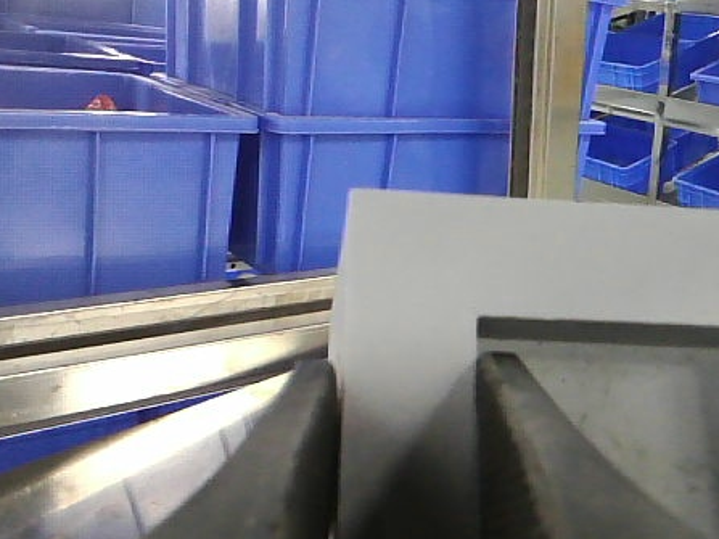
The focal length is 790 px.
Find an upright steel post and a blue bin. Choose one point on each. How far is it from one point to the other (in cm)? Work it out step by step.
Upright steel post: pixel (552, 21), depth ≈ 79.0 cm
Blue bin: pixel (73, 205), depth ≈ 67.0 cm
Offset in the image plane ≈ 46.2 cm
Depth offset = 79.0 − 67.0 = 12.0 cm
Straight-line distance = √(offset in the image plane² + depth offset²) = √(46.2² + 12.0²) = 47.7 cm
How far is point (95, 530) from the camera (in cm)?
51.6
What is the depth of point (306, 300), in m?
0.772
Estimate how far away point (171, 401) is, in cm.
67.3
